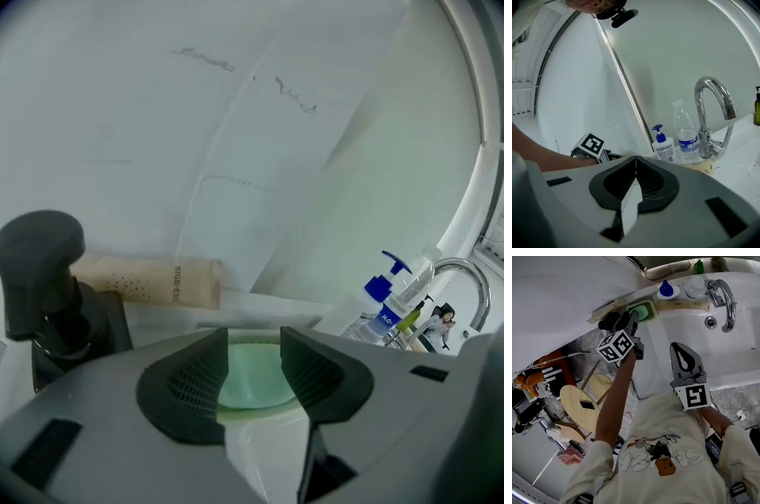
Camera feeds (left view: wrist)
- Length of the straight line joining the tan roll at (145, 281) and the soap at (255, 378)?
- 135 millimeters
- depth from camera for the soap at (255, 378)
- 123 millimeters
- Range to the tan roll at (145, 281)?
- 113 millimeters
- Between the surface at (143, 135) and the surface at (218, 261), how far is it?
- 123 millimeters
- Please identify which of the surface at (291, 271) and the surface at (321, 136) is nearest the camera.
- The surface at (321, 136)
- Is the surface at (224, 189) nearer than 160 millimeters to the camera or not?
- Yes
